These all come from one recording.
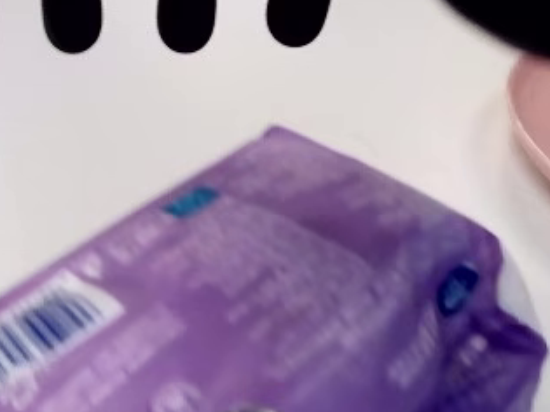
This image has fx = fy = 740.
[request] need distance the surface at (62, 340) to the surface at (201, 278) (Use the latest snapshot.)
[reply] It's about 31 millimetres.
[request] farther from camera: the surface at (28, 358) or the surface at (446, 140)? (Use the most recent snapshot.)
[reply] The farther one is the surface at (446, 140).
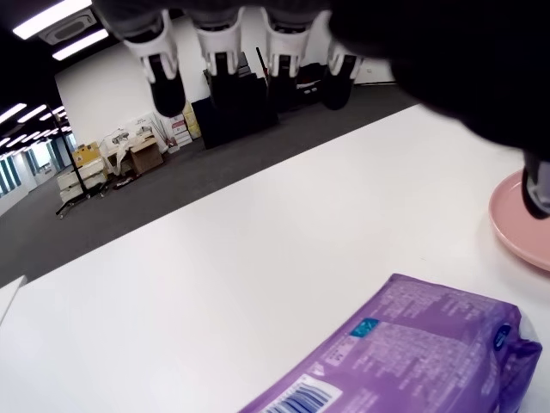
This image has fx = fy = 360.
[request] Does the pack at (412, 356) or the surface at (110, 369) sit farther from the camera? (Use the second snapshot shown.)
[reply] The surface at (110, 369).
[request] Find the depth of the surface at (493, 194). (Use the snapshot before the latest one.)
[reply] 285 millimetres.
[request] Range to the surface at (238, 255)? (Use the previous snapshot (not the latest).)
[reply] I'd say 151 millimetres.
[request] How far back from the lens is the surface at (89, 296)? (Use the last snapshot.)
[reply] Approximately 441 millimetres.
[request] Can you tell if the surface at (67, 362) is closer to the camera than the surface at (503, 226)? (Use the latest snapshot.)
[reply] nope
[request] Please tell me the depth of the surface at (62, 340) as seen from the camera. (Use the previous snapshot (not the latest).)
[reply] Around 140 millimetres.
